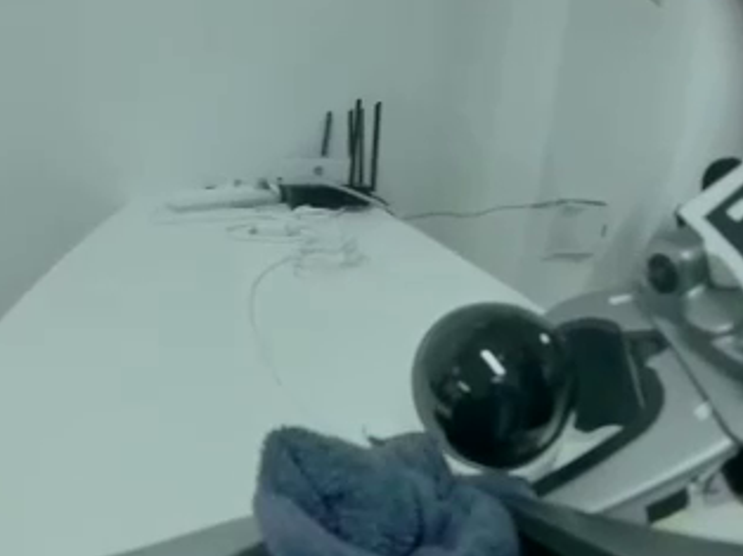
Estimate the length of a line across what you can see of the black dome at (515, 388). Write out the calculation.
Actual span ≈ 5.2 cm
Endpoints: (412, 388), (571, 388)
Apparent span = 571 - 412 = 159 px
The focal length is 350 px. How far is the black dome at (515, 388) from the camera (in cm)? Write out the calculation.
Distance = focal length * actual span / apparent span = 350 * 5.2 / 159 = 11.4 cm
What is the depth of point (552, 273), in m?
1.170
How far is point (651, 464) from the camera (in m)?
0.099
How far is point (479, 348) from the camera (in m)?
0.109
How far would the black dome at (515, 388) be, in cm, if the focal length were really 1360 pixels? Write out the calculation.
Distance = focal length * actual span / apparent span = 1360 * 5.2 / 159 = 44.5 cm
